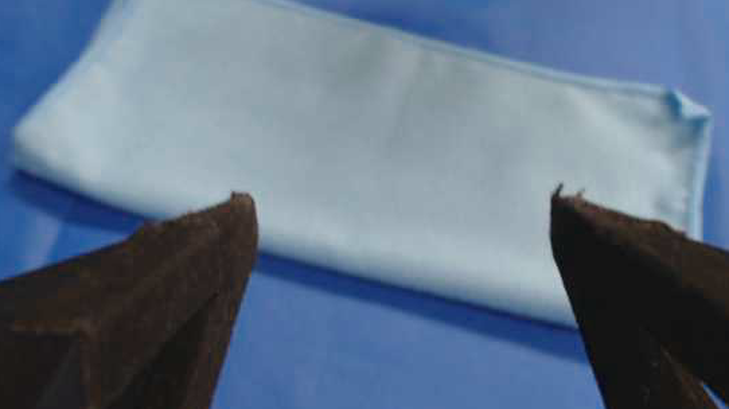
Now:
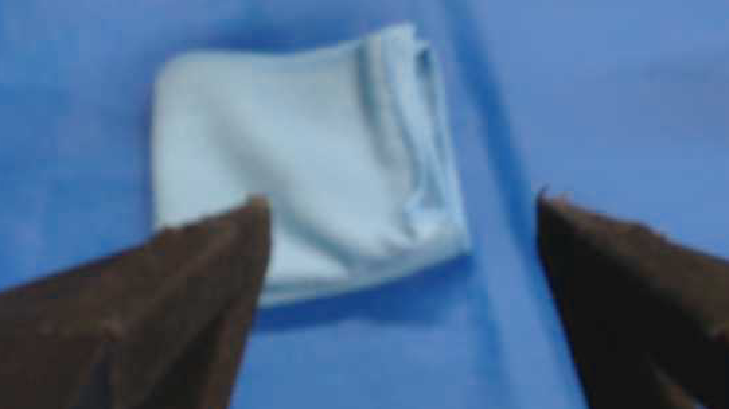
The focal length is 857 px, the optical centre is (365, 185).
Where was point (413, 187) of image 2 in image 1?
hidden
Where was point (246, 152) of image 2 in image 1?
[444, 153]
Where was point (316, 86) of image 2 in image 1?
[529, 112]
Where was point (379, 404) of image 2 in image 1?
out of view
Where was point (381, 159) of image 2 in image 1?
hidden
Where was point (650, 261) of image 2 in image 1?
on the gripper
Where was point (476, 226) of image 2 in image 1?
hidden
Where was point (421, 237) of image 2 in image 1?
hidden
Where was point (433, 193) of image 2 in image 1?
hidden
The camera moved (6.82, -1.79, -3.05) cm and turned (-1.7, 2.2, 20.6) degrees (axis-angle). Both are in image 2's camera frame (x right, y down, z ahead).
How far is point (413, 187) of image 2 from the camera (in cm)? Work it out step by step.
In image 1: hidden, so can't triangulate
Depth by eye ~ 38.6 cm
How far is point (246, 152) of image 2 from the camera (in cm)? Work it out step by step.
In image 1: (444, 153)
Lens distortion: small
Corrected for the turn = (444, 153) rotated by (1.7, -2.2, -20.6) degrees = (391, 108)
Shift in x = 391 - 246 = 145 px
Pixels from centre = 391 - 365 = 26 px
Depth = (focal length * move right - pixels from centre * move ahead) / shift = (857 * 6.82 - 26 * (-3.05)) / 145 = (5844.74 - (-79.3)) / 145 = 5924.04 / 145 = 40.9 cm
